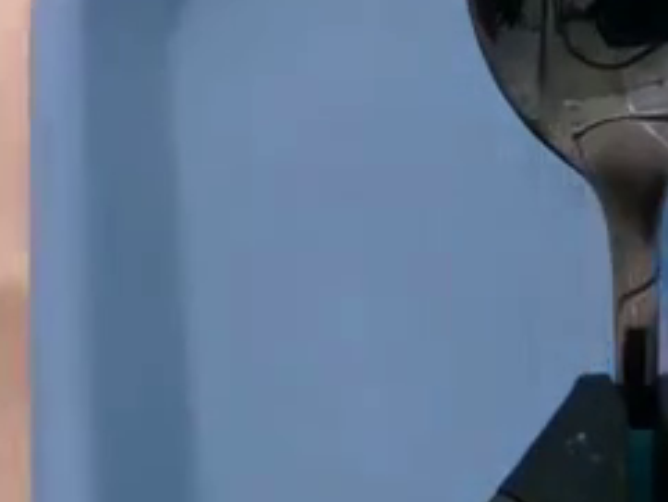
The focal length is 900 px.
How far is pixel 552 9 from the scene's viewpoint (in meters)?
0.10

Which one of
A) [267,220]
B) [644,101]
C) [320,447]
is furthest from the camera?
[267,220]

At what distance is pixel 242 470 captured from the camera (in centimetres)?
16.4

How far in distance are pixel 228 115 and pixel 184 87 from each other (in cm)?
1.1

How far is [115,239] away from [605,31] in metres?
0.11

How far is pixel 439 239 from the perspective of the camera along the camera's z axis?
0.598 ft

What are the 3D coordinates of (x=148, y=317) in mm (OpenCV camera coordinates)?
(-32, 12, 174)

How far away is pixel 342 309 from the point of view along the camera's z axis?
0.18m

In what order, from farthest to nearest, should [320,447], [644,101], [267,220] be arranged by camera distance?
[267,220] > [320,447] > [644,101]

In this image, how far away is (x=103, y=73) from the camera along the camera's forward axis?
0.627ft

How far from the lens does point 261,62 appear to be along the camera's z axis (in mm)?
202

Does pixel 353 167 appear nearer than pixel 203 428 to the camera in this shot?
No

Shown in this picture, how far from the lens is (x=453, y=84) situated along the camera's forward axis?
7.84 inches

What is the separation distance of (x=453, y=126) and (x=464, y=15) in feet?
0.10

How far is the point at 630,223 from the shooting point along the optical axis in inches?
3.89

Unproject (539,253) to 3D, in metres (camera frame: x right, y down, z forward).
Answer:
(0.042, 0.001, 0.180)

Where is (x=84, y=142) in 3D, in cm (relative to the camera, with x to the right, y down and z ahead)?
(-4.3, -1.9, 17.8)

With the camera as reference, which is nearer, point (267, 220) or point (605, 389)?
point (605, 389)

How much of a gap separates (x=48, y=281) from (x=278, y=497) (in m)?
0.05

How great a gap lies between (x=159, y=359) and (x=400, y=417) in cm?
4.4

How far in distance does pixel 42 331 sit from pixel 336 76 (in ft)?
0.27

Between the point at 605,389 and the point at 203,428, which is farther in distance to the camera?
the point at 203,428

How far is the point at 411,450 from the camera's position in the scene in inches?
6.45
